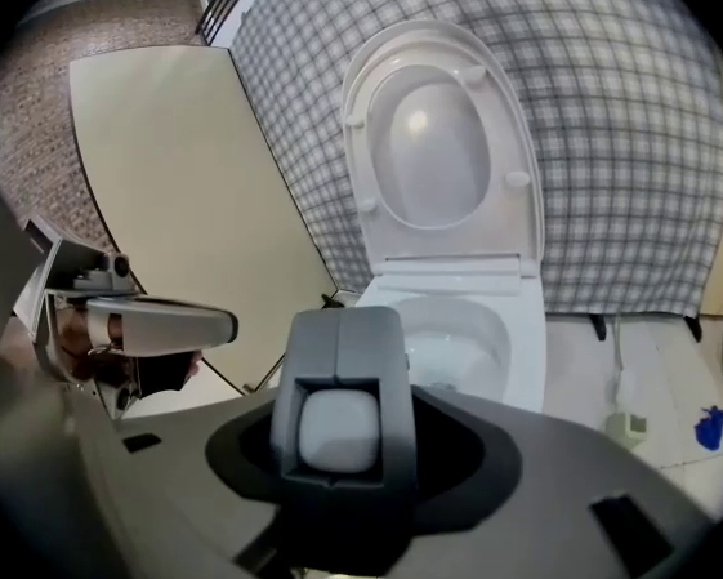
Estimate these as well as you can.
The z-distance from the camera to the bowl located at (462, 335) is 405 mm.
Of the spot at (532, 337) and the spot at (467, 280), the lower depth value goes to the spot at (532, 337).
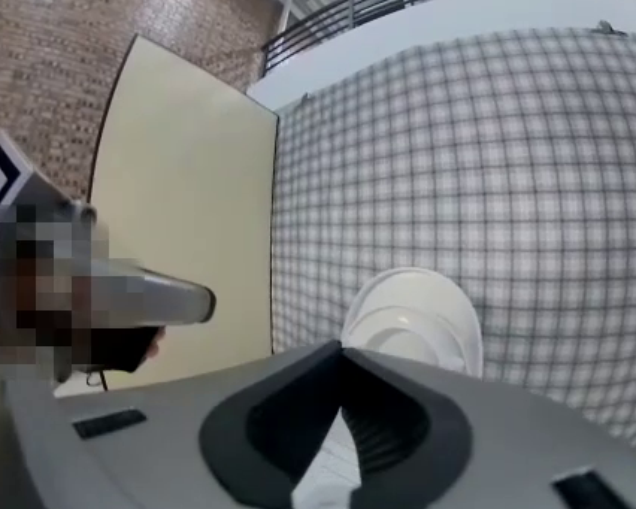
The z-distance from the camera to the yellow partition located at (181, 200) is 855 mm.
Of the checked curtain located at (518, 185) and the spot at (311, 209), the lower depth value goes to the checked curtain located at (518, 185).
